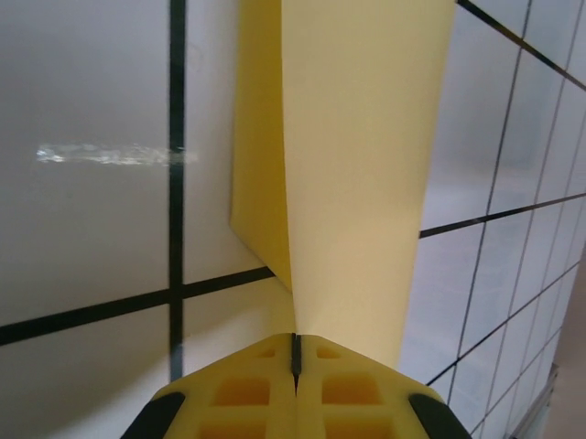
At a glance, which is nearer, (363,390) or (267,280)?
(363,390)

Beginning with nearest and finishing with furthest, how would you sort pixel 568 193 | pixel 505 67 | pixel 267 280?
pixel 267 280 < pixel 505 67 < pixel 568 193

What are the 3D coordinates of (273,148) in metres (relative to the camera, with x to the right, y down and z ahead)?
(-0.005, -0.020, 0.098)

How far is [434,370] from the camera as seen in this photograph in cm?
22.0

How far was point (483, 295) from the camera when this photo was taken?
9.90 inches

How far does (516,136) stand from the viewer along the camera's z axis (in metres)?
0.23

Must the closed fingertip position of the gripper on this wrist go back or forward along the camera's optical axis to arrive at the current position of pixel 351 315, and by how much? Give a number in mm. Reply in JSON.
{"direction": "forward", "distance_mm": 48}

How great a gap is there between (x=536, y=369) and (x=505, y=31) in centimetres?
44.9

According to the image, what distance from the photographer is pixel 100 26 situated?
0.07m

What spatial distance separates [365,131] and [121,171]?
0.08 meters

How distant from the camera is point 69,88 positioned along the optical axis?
6.6 centimetres

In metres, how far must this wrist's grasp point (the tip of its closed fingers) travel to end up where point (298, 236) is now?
0.04

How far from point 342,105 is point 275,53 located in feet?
0.10

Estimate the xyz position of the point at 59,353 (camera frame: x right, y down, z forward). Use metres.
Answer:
(-0.048, 0.028, 0.075)

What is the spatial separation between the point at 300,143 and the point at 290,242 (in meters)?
0.03

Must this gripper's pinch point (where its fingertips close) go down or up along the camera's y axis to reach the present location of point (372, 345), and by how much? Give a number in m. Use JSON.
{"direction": "down", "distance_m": 0.020}

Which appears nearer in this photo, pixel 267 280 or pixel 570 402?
pixel 267 280

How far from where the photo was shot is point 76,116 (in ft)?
0.22

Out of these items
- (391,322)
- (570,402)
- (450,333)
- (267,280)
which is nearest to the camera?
(267,280)

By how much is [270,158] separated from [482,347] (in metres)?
0.27

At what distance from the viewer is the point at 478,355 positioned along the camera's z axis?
0.902 feet

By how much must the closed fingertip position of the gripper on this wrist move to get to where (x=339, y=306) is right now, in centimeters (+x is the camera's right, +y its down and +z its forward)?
(1.6, -0.2, 4.2)

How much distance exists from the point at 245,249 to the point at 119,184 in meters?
0.04

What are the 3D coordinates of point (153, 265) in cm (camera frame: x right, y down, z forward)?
(-3.2, 1.0, 8.4)

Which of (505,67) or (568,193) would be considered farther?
(568,193)

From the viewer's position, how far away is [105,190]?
2.91 inches

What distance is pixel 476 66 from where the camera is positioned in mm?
169
